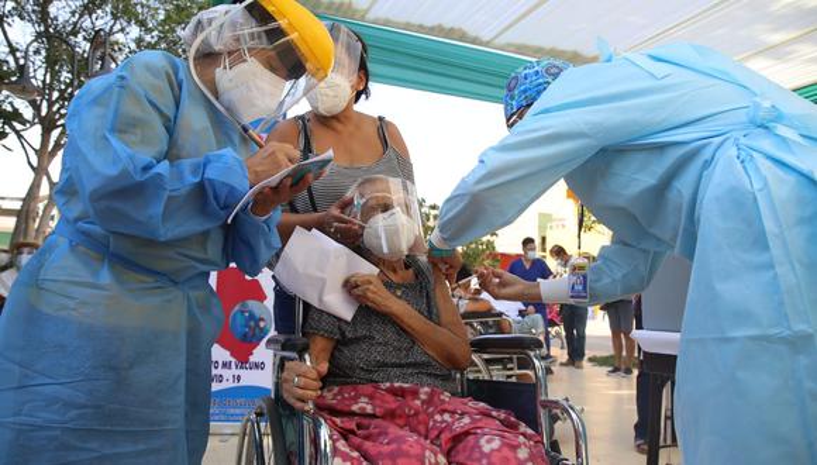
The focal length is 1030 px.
further back: the white paper card at pixel <320, 271> or the white n95 mask at pixel <248, 90>: white paper card
farthest of the face shield at pixel <340, 73> and the surface at <783, 127>: face shield at pixel <340, 73>
sensor-to-blue scrub cap at pixel <531, 83> distance (m): 2.4
the surface at <351, 317> camera range (m): 2.5
depth at the surface at <702, 289> (m): 1.9
